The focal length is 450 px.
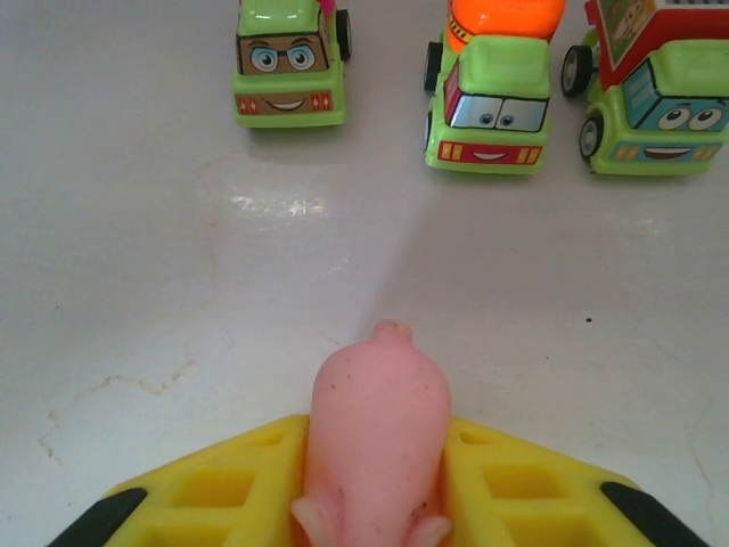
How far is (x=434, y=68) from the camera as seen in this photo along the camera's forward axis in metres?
0.122

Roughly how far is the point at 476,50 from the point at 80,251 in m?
0.108

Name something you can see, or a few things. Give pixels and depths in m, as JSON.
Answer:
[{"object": "orange-topped truck", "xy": [496, 86], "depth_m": 0.097}]

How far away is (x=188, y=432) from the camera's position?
0.098m

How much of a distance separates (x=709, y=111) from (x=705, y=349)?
5.4 centimetres

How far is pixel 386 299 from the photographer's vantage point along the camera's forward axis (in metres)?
0.108

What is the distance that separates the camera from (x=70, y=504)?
0.304 ft

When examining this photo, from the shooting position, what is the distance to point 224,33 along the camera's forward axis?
0.142 metres

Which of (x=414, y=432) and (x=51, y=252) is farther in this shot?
(x=51, y=252)

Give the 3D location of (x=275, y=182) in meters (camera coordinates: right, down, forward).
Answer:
(-0.024, -0.024, 0.121)

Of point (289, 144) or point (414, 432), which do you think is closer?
point (414, 432)

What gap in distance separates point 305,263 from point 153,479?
59mm

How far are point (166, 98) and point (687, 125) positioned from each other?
0.455 ft

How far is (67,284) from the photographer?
0.111m

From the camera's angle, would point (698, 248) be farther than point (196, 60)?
No

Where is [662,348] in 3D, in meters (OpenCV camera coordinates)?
(0.069, 0.017, 0.103)

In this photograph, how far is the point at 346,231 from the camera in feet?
0.378

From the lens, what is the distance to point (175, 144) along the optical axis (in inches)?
4.98
